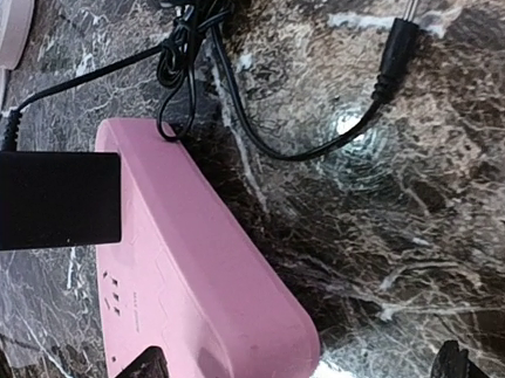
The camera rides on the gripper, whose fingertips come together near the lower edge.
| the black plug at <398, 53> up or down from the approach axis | up |
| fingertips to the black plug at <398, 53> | 92 mm |
